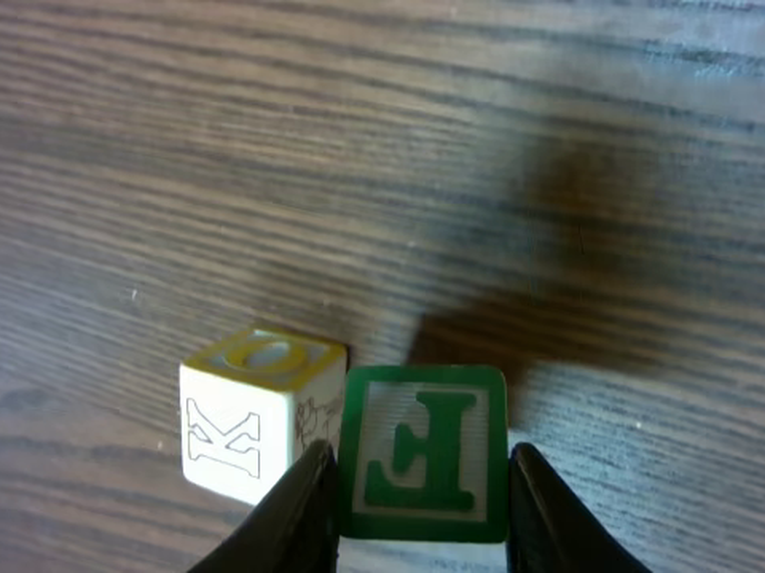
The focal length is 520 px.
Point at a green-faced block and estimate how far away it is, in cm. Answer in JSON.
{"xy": [423, 427], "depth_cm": 9.1}
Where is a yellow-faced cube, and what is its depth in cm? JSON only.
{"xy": [263, 381], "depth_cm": 11.3}
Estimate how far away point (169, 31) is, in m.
0.130
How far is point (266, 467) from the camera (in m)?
0.113
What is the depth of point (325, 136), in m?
0.123
